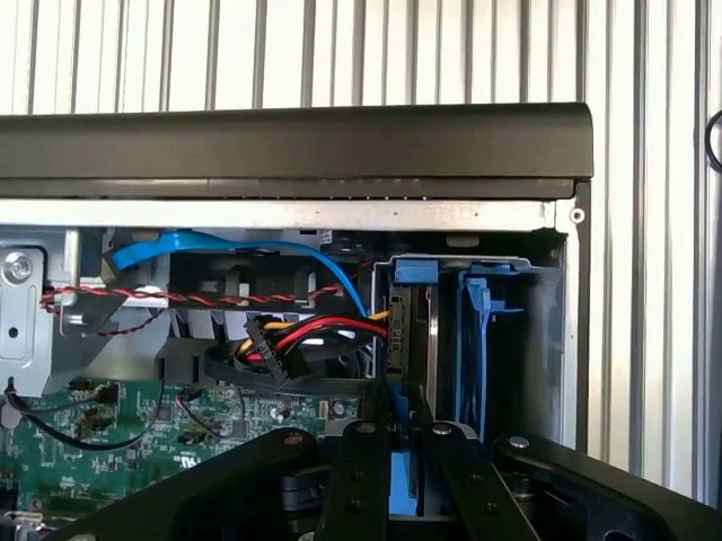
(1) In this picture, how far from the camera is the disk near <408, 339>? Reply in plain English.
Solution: The distance between the lens and the disk near <408, 339> is 0.169 m.
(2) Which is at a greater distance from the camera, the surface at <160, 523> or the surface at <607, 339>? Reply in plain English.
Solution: Of the two, the surface at <160, 523> and the surface at <607, 339>, the farther is the surface at <607, 339>.
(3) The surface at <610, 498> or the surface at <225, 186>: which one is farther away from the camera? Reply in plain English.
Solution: Of the pair the surface at <610, 498> and the surface at <225, 186>, the one farther out is the surface at <225, 186>.
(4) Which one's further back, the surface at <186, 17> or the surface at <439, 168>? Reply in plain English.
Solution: When the surface at <186, 17> and the surface at <439, 168> are compared by camera distance, the farther is the surface at <186, 17>.
